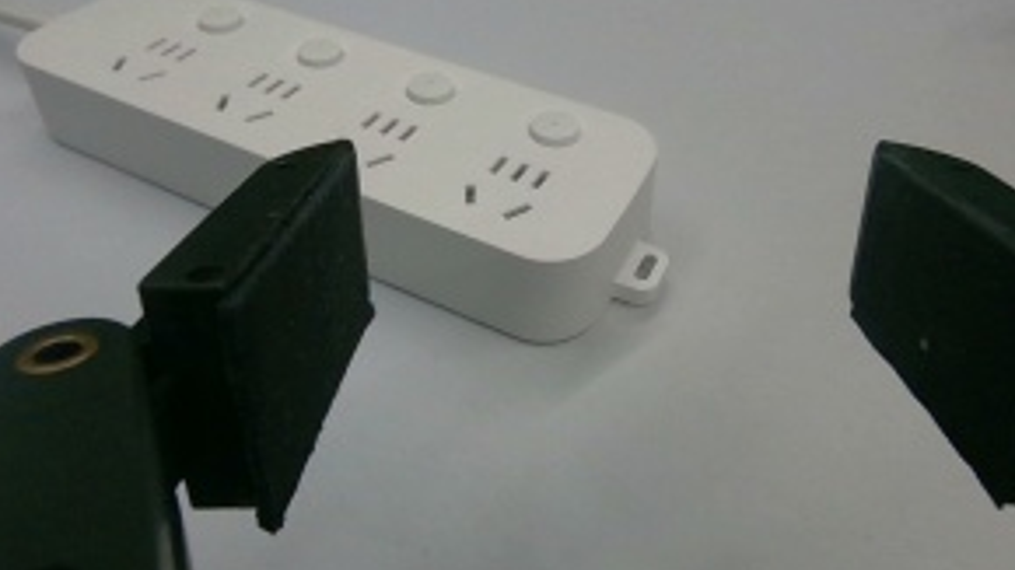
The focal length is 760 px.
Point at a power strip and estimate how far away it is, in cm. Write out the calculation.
Pixel: (190, 82)
Edge pixels: (23, 45), (667, 259)
Size in the image = sqrt((667 - 23)**2 + (259 - 45)**2) = 679 px
Actual size ~ 21.2 cm
Distance from the camera = focal length * actual size / size in the image = 760 * 21.2 / 679 = 23.7 cm
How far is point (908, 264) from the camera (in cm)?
9.9
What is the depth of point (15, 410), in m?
0.065
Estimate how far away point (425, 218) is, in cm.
19.3
